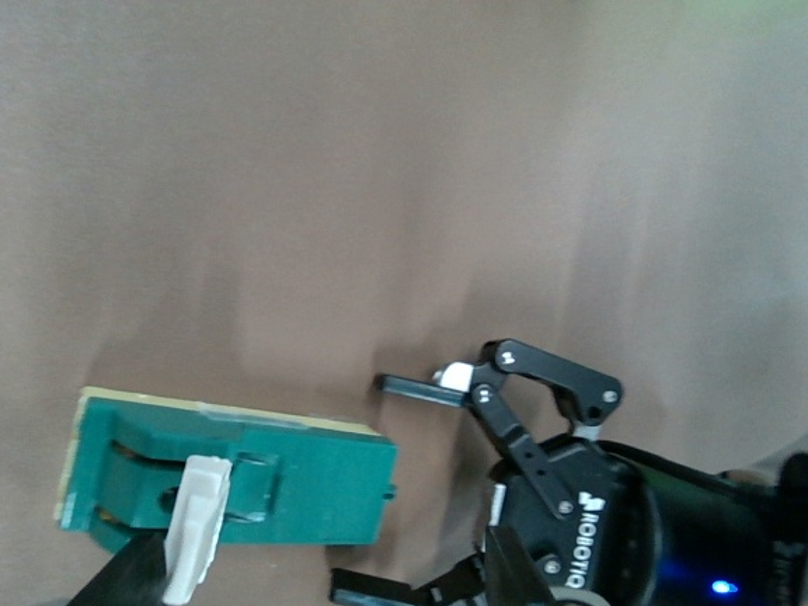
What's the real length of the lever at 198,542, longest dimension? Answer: I'd say 39 mm.
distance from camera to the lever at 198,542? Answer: Looks like 142 mm.
